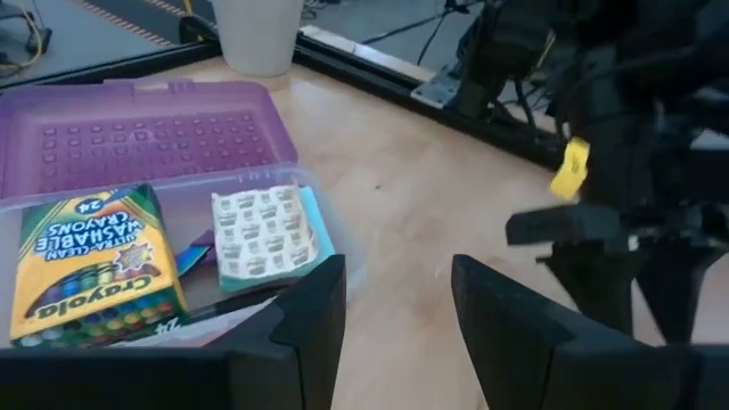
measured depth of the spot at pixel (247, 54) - 50.0 centimeters.
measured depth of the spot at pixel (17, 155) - 28.3 centimeters.
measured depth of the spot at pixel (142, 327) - 20.3 centimeters.
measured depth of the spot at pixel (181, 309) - 21.1 centimeters.
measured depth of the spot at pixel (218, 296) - 24.7 centimeters.
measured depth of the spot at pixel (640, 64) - 20.8 centimeters.
